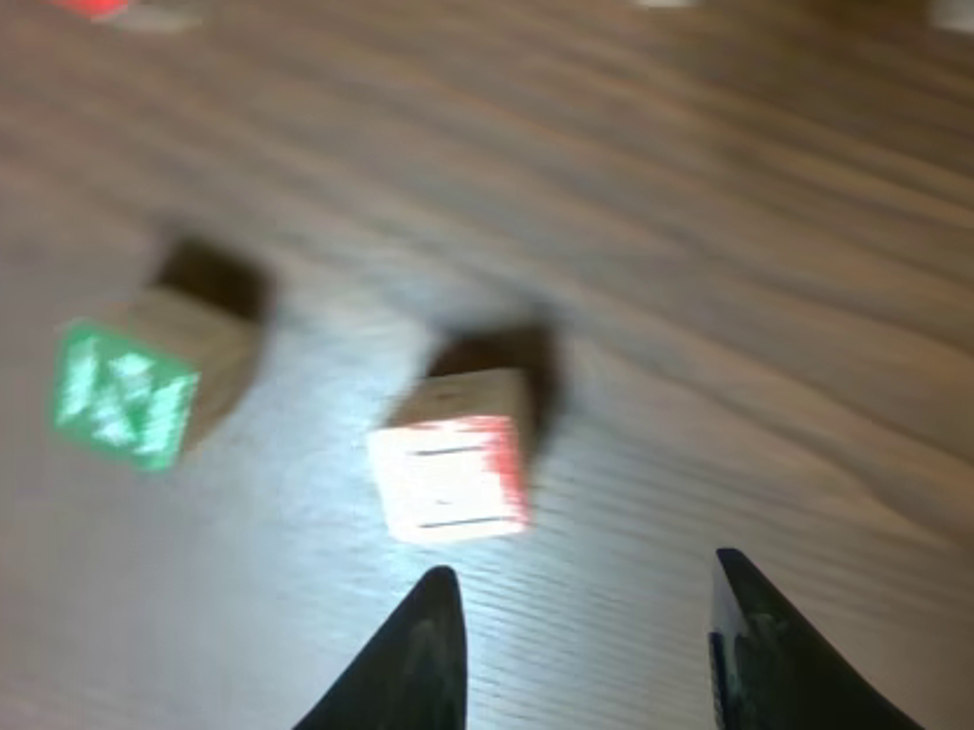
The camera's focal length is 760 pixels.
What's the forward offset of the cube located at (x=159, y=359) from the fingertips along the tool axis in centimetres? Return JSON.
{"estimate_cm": 7.8}

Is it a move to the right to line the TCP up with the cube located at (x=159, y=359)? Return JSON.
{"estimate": false}

